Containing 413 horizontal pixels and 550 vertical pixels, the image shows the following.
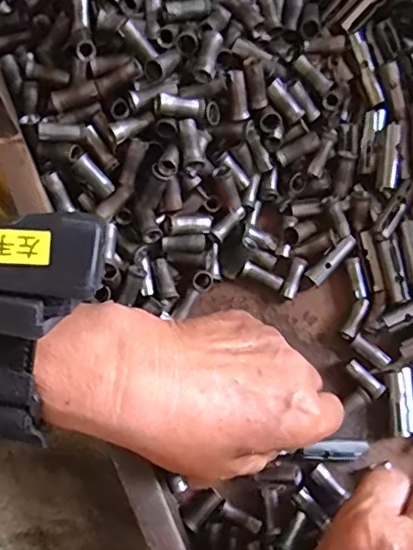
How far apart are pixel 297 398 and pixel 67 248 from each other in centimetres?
12.0

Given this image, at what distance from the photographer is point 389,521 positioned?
240 millimetres

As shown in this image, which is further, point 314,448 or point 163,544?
point 314,448

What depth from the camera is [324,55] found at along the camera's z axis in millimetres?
351

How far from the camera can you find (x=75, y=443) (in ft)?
1.107

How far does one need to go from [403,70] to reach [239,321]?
19.1cm

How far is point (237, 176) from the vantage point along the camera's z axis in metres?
0.331

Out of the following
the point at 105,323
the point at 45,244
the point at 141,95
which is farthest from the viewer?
the point at 141,95

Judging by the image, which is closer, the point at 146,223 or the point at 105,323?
the point at 105,323

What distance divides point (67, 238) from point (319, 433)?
14.3 centimetres

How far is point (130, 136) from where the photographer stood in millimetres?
311

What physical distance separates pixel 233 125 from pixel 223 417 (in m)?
0.161

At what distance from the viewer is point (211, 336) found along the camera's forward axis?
26.4 centimetres

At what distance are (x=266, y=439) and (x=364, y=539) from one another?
0.057 m

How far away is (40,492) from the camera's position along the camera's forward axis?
32.3cm

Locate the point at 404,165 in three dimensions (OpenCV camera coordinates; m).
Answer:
(0.116, -0.064, 0.346)

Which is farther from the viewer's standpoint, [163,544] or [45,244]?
[163,544]

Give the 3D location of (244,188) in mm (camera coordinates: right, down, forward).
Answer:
(22, -49, 337)

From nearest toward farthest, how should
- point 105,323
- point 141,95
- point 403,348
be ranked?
point 105,323 < point 141,95 < point 403,348

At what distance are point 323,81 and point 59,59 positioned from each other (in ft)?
0.491

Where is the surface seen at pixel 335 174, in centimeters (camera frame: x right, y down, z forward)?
(7.6, -5.9, 34.6)

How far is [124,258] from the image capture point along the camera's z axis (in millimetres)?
321

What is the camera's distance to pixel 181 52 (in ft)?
1.034
